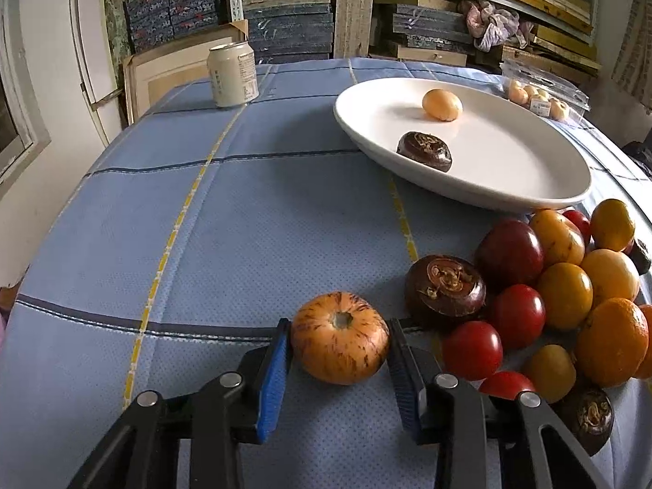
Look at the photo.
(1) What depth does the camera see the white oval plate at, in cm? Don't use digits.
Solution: Twenty-two centimetres.
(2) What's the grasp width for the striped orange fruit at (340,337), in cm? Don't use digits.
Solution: Four centimetres.
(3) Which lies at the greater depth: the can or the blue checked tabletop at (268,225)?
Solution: The can.
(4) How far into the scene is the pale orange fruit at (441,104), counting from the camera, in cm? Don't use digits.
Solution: Twenty-six centimetres.
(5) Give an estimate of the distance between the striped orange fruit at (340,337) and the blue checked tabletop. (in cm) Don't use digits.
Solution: Ten centimetres.
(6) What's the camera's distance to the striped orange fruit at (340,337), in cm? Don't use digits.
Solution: Ten centimetres.
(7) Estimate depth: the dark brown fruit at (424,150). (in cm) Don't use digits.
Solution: Eighteen centimetres.
